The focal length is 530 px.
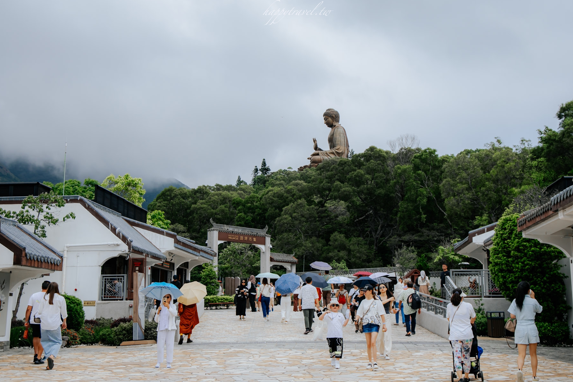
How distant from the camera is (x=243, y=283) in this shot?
21.4 metres

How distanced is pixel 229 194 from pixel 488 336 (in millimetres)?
41673

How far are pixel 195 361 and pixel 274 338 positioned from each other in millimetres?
4477

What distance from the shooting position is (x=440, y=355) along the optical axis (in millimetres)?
11936

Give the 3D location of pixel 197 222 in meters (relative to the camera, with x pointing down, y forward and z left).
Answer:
(3.08, 52.03, 8.64)

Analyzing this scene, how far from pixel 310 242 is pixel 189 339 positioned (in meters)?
31.2

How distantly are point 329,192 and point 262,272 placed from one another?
1207 centimetres

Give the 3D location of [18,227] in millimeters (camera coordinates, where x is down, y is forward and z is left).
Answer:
(1005, 14721, 7333)

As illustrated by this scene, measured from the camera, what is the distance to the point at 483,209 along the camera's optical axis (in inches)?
1457

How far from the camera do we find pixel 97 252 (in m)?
18.4

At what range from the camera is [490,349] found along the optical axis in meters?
13.0

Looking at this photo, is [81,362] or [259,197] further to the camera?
[259,197]

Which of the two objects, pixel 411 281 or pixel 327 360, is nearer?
pixel 327 360

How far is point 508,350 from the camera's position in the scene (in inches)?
503

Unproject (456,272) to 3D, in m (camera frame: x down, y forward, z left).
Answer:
(2.79, 17.99, -5.78)

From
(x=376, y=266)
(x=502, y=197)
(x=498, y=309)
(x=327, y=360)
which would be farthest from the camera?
(x=376, y=266)

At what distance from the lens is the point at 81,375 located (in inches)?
369

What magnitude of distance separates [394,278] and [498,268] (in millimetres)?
12004

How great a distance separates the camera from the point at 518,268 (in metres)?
14.4

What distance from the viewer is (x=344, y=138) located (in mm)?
62100

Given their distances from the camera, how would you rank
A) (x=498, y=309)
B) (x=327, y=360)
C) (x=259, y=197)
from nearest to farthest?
(x=327, y=360) < (x=498, y=309) < (x=259, y=197)

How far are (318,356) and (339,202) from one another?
35.1 meters

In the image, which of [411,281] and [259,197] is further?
[259,197]
